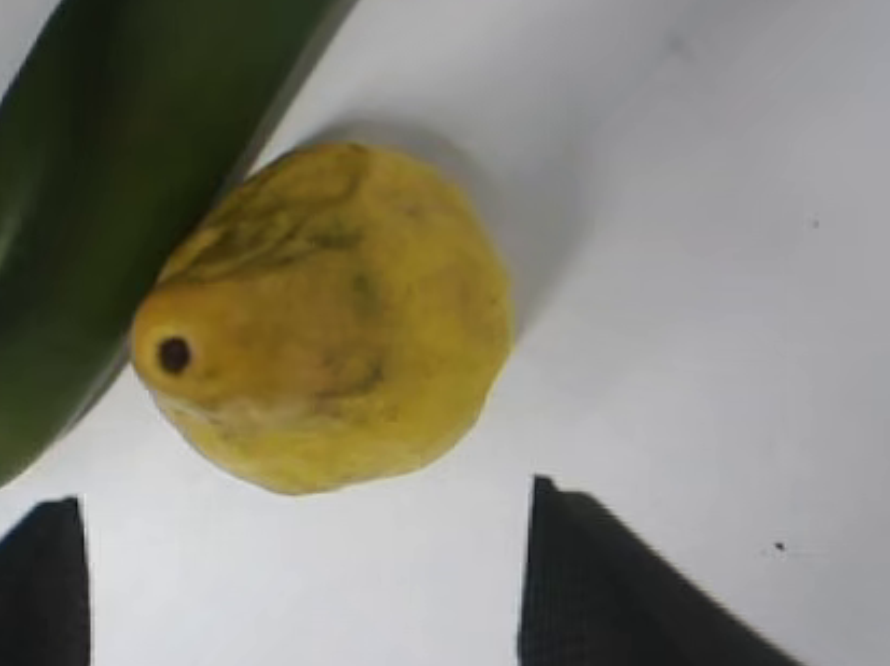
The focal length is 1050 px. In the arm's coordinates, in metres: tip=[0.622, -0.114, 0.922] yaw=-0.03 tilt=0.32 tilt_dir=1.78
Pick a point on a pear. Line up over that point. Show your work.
Pear: pixel (337, 313)
Going straight down, the gripper lands at: (328, 452)
Gap right in the picture: about 0.001 m
Gap up in the picture: about 0.025 m
Picture right, in the arm's axes = (cos(yaw), sin(yaw)) = (cos(-0.03), sin(-0.03)) = (1.000, -0.030)
Picture up, in the arm's axes = (-sin(yaw), cos(yaw)) = (0.030, 1.000)
Move = gap right * picture right + gap up * picture up = 0.001 * (1.000, -0.030) + 0.025 * (0.030, 1.000) = (0.002, 0.025) m
New position = tip + move = (0.622, -0.114) + (0.002, 0.025) = (0.624, -0.089) m
Length of the move = sqrt(0.002^2 + 0.025^2) = 0.025 m
Already lined up (within 0.02 m)? 0.025 >= 0.02, so no
